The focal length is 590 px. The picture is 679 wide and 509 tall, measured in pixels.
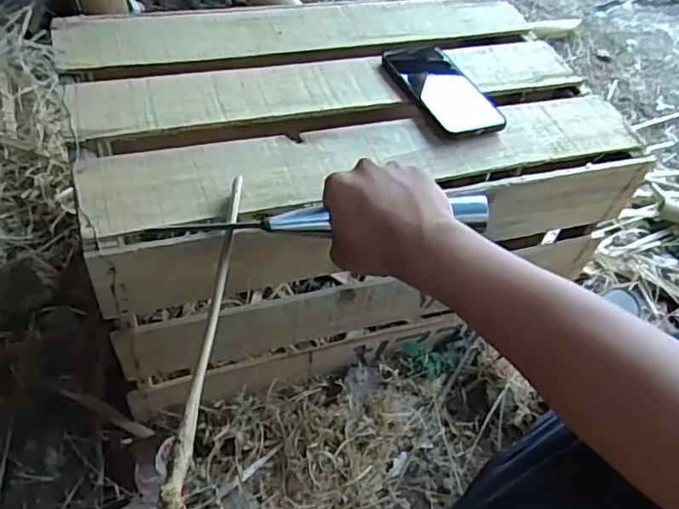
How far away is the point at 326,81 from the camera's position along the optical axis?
0.659 metres

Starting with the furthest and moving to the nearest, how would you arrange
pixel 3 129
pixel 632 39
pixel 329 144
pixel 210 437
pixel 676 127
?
1. pixel 632 39
2. pixel 676 127
3. pixel 3 129
4. pixel 210 437
5. pixel 329 144

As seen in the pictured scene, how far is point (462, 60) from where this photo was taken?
2.343 ft

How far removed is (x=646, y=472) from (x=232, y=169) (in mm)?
407

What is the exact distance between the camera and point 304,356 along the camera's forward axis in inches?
29.69

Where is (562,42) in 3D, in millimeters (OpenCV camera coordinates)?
(579, -550, 1535)

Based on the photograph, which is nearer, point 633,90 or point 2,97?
point 2,97

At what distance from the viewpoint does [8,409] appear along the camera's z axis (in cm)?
74.9

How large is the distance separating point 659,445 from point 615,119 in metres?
0.466

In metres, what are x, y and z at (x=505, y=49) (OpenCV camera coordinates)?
(0.209, -0.258, 0.745)

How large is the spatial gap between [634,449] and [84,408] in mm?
665

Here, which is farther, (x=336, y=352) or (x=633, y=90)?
(x=633, y=90)

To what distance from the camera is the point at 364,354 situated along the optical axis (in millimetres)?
788

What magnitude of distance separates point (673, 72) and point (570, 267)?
3.525 feet

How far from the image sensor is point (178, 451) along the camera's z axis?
38.9 centimetres

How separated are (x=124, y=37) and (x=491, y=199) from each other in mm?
444

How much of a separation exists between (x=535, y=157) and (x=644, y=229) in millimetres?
586

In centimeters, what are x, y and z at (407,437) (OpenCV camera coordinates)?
(8.7, 23.4, 75.6)

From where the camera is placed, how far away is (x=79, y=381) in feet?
2.555

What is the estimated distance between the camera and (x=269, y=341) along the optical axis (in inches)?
26.57

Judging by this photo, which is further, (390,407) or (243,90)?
(390,407)

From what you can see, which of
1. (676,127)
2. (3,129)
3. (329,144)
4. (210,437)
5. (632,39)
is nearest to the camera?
(329,144)

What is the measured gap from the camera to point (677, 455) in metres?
0.303
